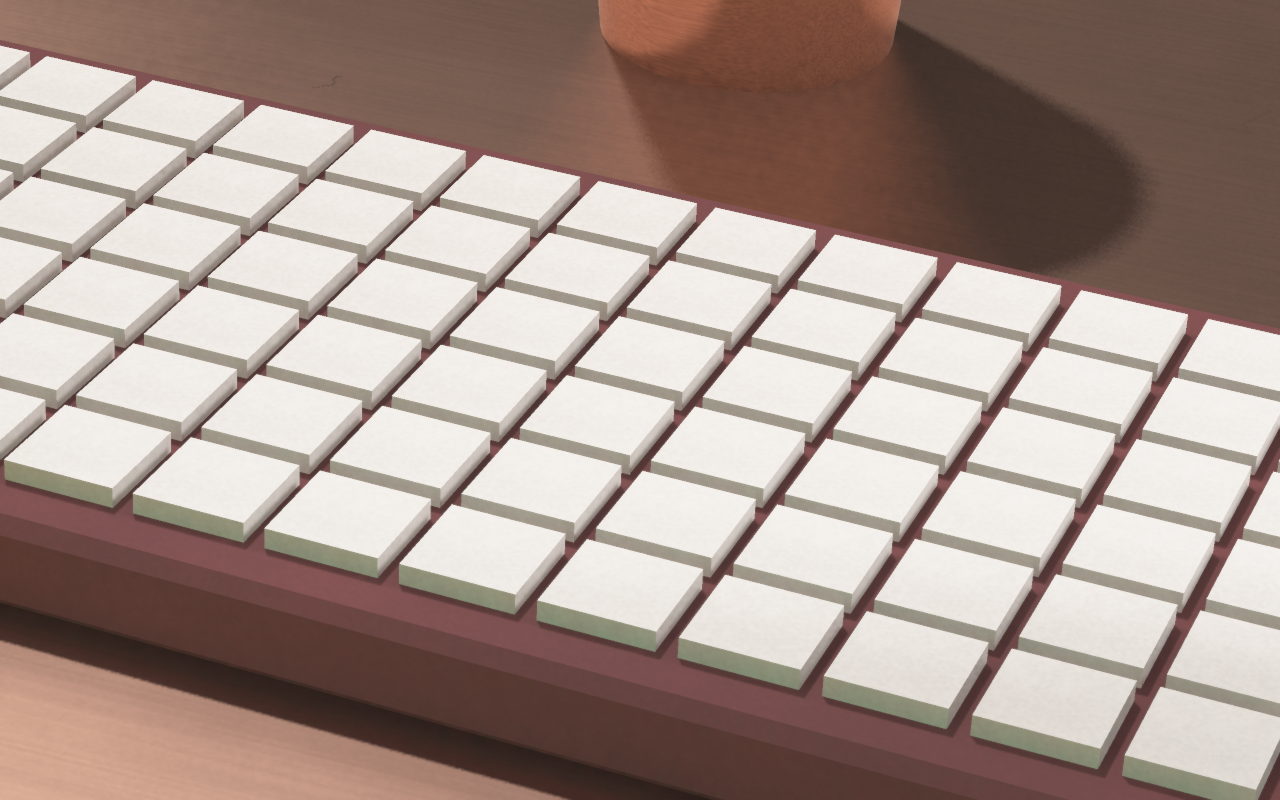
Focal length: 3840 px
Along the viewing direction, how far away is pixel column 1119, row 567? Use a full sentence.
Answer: The distance from the camera to pixel column 1119, row 567 is 0.492 metres.
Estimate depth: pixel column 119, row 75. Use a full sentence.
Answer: Looking through the camera, pixel column 119, row 75 is about 0.605 metres away.
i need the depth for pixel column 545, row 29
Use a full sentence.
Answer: From where the picture was taken, pixel column 545, row 29 is about 0.669 metres away.
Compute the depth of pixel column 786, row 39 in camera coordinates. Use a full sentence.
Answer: Along the camera's viewing axis, pixel column 786, row 39 is 0.645 metres out.
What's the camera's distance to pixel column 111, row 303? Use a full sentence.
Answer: The z-distance from the camera to pixel column 111, row 303 is 0.540 metres.
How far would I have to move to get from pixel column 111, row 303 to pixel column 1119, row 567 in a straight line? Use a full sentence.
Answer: The distance of pixel column 111, row 303 from pixel column 1119, row 567 is about 0.148 metres.
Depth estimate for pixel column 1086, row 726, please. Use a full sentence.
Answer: Along the camera's viewing axis, pixel column 1086, row 726 is 0.461 metres out.
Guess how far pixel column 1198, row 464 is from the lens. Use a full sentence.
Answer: In camera coordinates, pixel column 1198, row 464 has a depth of 0.516 metres.
